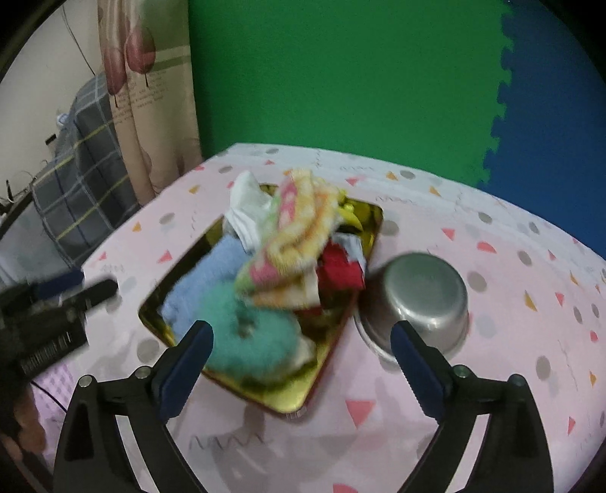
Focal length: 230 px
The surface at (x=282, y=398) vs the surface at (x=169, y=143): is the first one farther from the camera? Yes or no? no
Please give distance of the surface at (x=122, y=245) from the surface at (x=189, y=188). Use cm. The surface at (x=189, y=188) lies at a distance from the surface at (x=122, y=245) of about 18.4 cm.
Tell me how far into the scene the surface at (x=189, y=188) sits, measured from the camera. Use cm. The distance between the lens and the surface at (x=189, y=188) is 43.4 cm.
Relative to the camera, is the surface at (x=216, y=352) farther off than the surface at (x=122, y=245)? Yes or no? no
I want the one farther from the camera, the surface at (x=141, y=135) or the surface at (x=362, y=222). Of the surface at (x=141, y=135) and the surface at (x=362, y=222), the one sitting further away is the surface at (x=141, y=135).
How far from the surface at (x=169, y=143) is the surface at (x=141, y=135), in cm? The straight-line distance between the surface at (x=141, y=135) and the surface at (x=169, y=143) is 8.7 cm.
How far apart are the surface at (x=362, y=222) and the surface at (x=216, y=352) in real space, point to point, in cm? The vector from the surface at (x=362, y=222) to the surface at (x=216, y=352) has a length of 22.2 cm.
